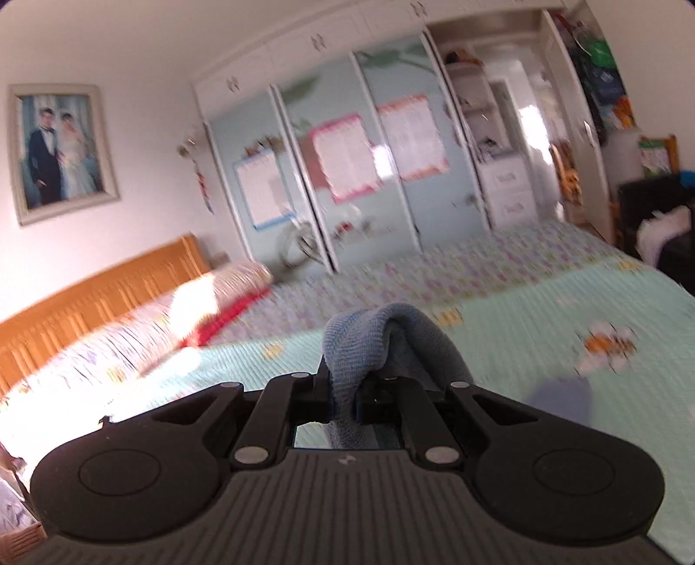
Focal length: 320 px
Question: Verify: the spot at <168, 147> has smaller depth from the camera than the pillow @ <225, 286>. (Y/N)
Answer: N

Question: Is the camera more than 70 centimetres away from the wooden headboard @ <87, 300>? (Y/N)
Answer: Y

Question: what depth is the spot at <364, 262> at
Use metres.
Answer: 2.646 metres

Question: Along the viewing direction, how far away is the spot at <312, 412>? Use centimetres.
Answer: 9.1 centimetres

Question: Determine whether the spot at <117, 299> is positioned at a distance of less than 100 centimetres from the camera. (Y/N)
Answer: N

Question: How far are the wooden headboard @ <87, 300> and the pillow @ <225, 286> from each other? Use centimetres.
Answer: 77.9 centimetres

